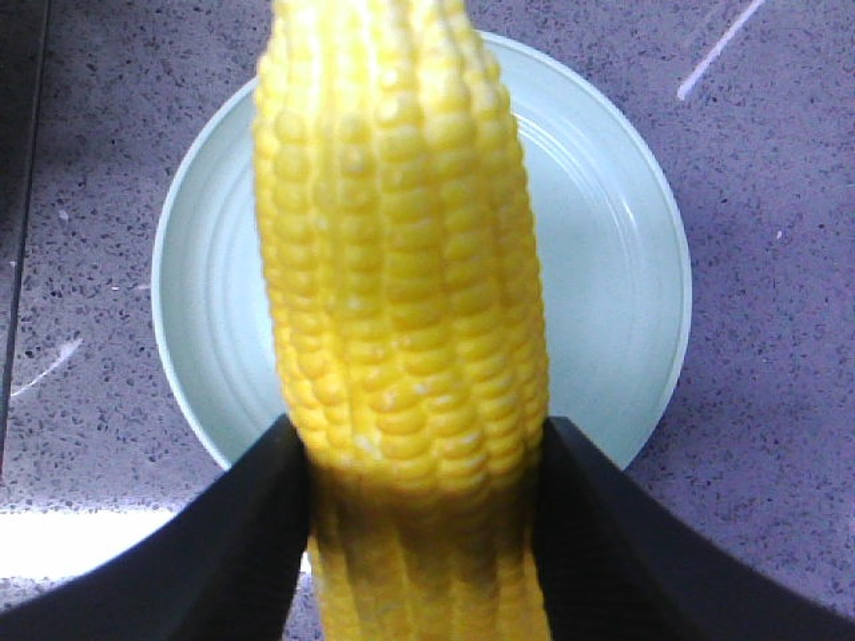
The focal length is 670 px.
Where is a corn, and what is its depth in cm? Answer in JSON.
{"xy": [402, 270], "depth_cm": 9.1}
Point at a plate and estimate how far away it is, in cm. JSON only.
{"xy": [612, 247], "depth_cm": 26.4}
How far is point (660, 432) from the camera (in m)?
0.271
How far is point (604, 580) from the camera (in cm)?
7.8
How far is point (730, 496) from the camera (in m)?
0.269
